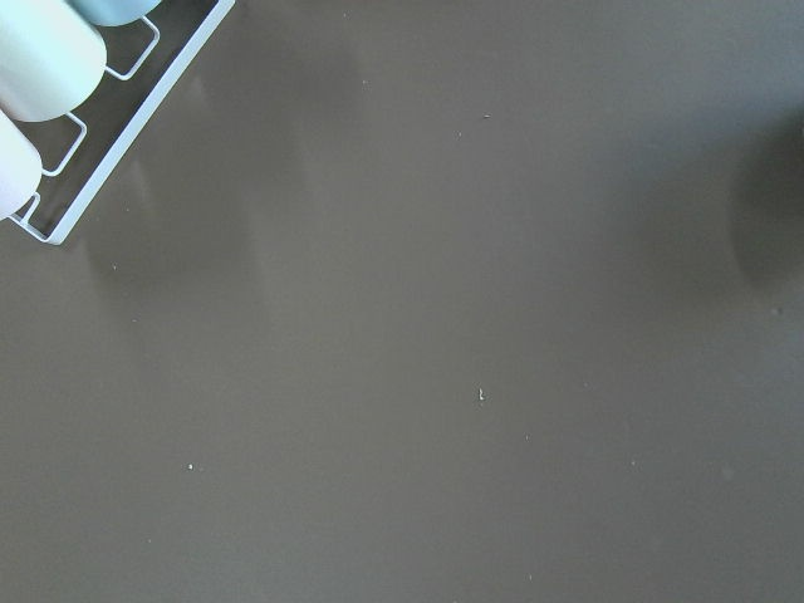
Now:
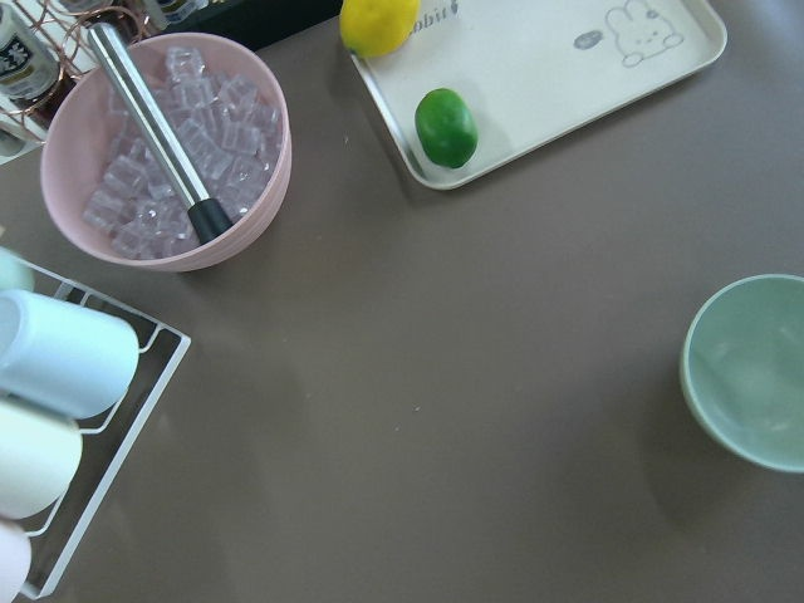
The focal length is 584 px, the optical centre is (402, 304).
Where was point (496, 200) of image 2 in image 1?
out of view
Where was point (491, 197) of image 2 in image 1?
out of view
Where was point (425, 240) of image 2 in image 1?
out of view
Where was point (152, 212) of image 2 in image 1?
out of view
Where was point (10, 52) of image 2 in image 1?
out of view
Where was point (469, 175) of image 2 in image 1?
out of view
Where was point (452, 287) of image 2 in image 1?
out of view
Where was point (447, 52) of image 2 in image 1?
out of view
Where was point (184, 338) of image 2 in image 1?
out of view
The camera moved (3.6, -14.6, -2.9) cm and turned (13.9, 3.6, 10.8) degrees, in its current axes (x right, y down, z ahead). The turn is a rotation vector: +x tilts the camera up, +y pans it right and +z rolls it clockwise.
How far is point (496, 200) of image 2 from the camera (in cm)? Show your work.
Same point in image 1: out of view, so can't triangulate
Estimated depth ≈ 50.5 cm
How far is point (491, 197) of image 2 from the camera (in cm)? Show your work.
Same point in image 1: out of view, so can't triangulate
Estimated depth ≈ 50.6 cm
